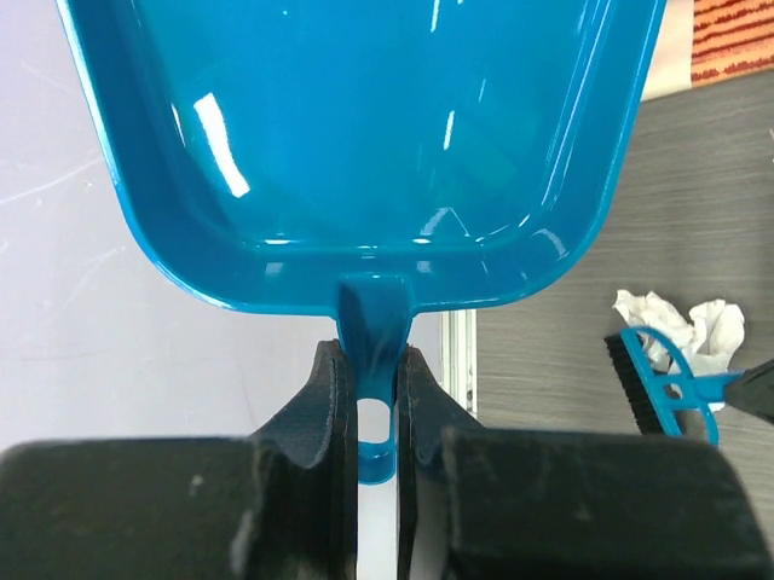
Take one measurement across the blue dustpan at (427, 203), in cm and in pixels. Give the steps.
True span: about 11.5 cm
Edges: (121, 203), (610, 203)
Apparent span = 610 - 121 = 489 px
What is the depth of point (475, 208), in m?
0.134
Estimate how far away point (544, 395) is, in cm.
44.7
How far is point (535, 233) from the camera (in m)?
0.133
